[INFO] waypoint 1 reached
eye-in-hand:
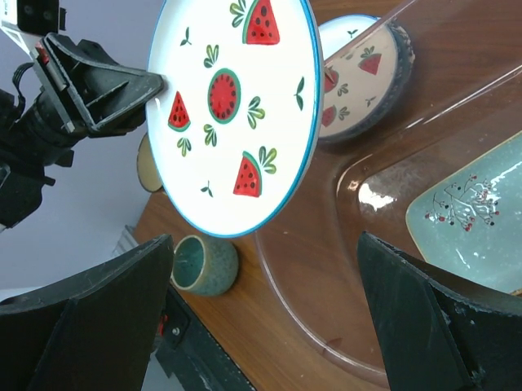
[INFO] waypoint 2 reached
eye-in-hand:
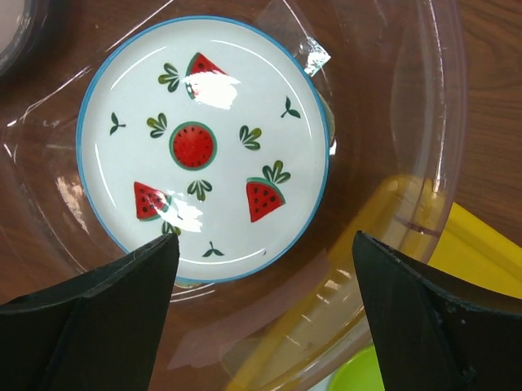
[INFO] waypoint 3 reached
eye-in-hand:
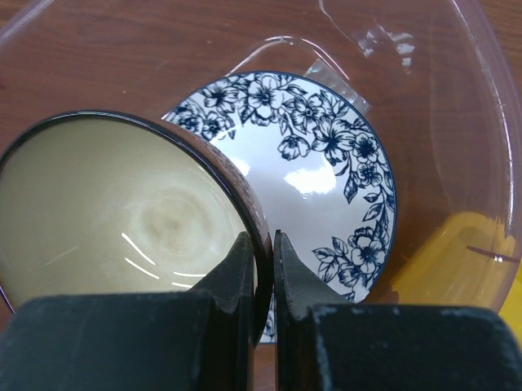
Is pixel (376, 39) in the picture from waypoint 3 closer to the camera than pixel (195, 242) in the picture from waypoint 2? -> No.
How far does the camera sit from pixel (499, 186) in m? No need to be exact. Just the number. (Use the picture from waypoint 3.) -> 0.29
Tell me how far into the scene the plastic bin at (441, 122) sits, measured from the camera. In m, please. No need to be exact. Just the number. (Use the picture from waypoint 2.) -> 0.27
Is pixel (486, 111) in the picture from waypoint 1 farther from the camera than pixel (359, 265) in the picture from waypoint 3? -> Yes.
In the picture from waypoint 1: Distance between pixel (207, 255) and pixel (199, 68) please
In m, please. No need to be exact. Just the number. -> 0.32
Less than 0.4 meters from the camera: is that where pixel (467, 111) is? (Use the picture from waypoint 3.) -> Yes.
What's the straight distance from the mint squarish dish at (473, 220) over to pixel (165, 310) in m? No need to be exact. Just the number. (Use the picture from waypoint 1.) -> 0.57
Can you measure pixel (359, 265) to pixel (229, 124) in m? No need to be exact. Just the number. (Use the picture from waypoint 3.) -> 0.15
